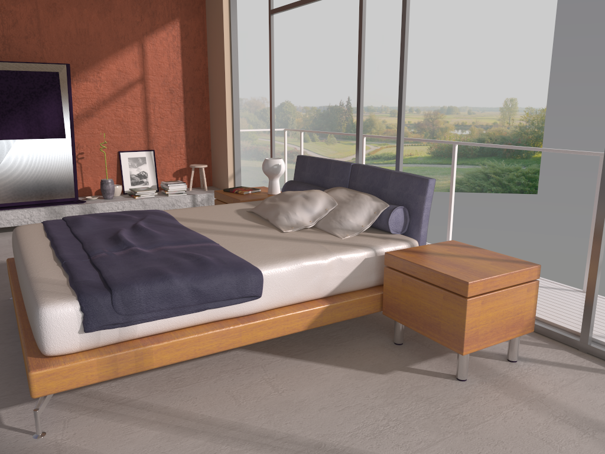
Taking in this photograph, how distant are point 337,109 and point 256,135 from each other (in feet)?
12.7

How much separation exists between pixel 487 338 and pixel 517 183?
860 inches

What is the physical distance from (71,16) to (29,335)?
492cm

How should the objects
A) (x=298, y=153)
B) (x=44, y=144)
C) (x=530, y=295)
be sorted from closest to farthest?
(x=530, y=295), (x=44, y=144), (x=298, y=153)

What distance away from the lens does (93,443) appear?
222cm

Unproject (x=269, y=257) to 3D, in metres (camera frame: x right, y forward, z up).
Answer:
(-0.19, 2.93, -0.17)

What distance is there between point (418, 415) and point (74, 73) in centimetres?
577

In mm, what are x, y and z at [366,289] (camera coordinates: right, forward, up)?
(386, 3188, -379)

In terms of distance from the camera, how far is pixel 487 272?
8.79 feet

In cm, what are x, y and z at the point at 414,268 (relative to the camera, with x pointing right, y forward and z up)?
(61, 285, -22)

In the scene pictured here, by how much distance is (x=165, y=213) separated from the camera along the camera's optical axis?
13.3 ft

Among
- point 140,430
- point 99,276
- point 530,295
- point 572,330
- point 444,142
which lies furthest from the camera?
point 444,142

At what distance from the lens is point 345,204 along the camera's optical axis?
3618 mm

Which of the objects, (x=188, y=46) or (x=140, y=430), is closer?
(x=140, y=430)

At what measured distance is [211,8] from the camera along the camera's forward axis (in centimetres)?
680

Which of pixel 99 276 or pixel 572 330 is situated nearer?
pixel 99 276

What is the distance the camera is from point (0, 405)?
250 centimetres

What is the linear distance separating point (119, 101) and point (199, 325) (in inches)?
190

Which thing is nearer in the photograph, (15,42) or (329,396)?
(329,396)

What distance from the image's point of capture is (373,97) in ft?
74.8

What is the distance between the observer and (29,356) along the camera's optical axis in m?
2.33

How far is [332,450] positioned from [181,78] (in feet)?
19.3

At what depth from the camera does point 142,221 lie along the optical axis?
3.62m
